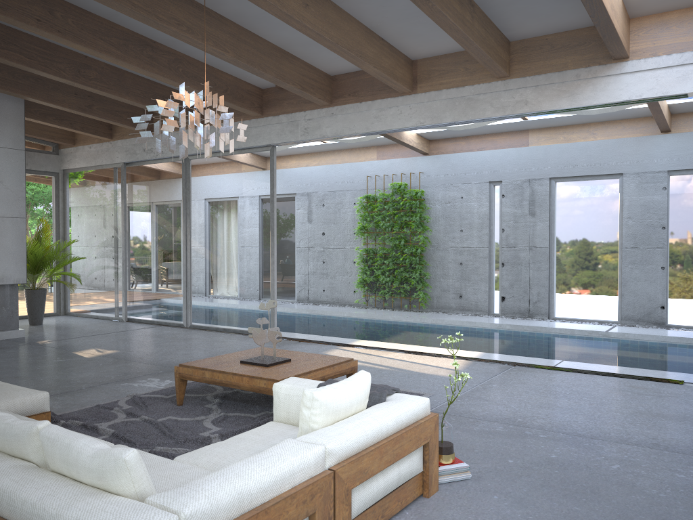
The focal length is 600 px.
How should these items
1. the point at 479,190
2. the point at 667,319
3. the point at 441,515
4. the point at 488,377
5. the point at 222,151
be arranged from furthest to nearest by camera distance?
the point at 479,190 → the point at 667,319 → the point at 488,377 → the point at 222,151 → the point at 441,515

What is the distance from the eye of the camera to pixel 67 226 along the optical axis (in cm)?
1127

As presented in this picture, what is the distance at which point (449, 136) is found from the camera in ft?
37.6

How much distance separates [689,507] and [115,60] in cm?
646

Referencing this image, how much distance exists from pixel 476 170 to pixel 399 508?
29.6 feet

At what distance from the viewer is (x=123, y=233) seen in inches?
407

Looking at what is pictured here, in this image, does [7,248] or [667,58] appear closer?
[667,58]

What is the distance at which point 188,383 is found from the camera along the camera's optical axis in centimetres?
569

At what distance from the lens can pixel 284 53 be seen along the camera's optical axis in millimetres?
6979

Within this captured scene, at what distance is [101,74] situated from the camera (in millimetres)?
7629

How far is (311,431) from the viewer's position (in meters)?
2.71

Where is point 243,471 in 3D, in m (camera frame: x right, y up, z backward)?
(-0.36, -0.74, -2.10)

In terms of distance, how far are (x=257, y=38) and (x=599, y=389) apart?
16.4 feet

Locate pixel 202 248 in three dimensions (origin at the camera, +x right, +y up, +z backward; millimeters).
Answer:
(-2250, 175, -9389)

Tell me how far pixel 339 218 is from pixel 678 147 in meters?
6.48

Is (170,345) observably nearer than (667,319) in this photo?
Yes

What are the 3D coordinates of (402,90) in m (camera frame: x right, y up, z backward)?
(0.66, 2.00, -7.08)

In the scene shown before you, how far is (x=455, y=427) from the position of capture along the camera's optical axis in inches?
171

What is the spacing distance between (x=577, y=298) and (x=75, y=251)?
9.08 meters

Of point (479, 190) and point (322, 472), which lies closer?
point (322, 472)

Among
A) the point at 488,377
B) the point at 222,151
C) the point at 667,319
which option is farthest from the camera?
the point at 667,319

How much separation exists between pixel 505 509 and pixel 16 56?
6.83 metres

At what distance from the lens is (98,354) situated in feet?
23.8
